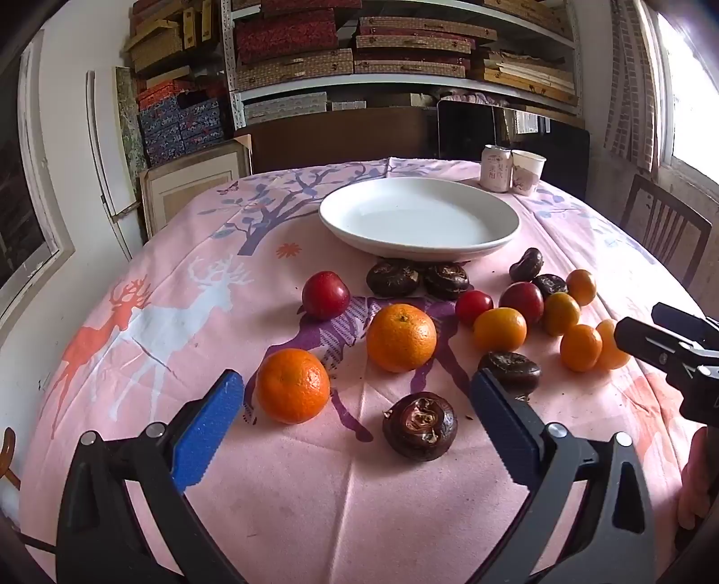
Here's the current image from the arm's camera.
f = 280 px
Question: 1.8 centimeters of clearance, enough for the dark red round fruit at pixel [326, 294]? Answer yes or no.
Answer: No

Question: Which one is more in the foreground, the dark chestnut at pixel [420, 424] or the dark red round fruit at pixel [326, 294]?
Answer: dark chestnut

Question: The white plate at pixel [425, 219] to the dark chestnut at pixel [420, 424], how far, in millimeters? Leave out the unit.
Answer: 288

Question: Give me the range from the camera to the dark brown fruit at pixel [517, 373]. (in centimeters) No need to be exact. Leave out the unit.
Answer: 14

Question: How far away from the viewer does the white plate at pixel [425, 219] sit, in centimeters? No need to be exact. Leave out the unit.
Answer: 36

